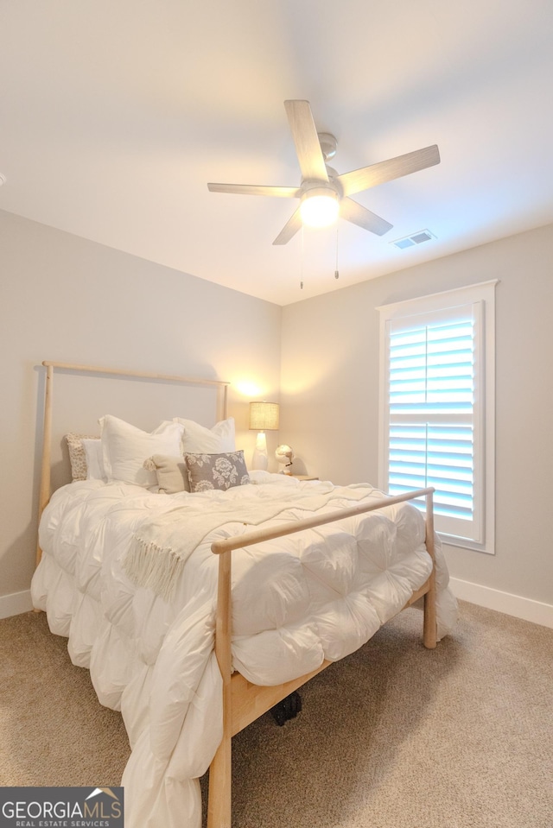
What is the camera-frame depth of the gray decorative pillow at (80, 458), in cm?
272.5
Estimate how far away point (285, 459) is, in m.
4.152
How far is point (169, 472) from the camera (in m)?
2.598
